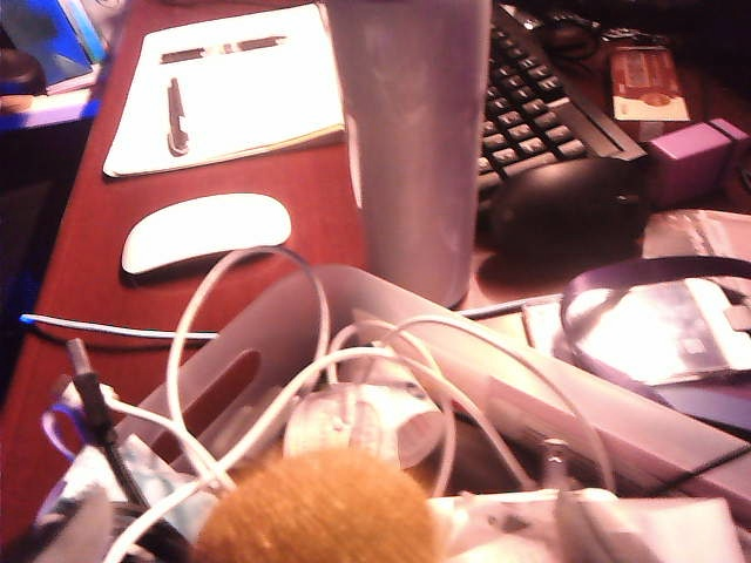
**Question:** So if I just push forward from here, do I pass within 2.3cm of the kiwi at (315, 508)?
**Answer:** No

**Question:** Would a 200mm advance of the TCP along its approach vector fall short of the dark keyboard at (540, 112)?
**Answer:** Yes

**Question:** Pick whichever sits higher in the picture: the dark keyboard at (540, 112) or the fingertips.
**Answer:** In the picture, the dark keyboard at (540, 112) appears higher than the fingertips.

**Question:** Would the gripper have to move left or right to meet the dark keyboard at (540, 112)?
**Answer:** I'm going with right.

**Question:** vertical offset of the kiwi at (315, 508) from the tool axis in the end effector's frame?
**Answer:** Go 3cm down.

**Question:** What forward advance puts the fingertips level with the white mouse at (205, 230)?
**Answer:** 27cm in the pointing direction.

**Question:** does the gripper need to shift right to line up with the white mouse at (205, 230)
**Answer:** No

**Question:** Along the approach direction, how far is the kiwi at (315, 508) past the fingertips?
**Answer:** That'd be 2cm.

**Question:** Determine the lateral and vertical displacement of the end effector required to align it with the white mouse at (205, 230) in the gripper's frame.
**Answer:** The gripper should go 12cm left and 8cm down.

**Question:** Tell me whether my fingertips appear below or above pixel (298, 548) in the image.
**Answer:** The fingertips appear above pixel (298, 548) in the image.

